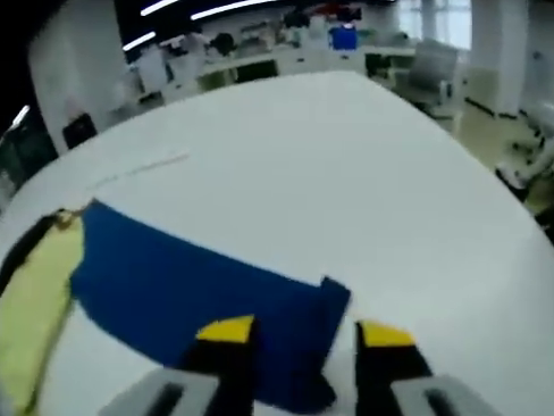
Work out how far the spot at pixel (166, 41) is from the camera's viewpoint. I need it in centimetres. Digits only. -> 388.9
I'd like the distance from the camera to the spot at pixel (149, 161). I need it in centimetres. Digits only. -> 41.6
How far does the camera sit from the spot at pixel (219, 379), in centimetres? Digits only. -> 6.3
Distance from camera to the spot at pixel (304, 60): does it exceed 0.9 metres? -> yes
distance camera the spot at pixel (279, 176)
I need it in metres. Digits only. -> 0.284
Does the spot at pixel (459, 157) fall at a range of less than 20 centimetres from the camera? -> no
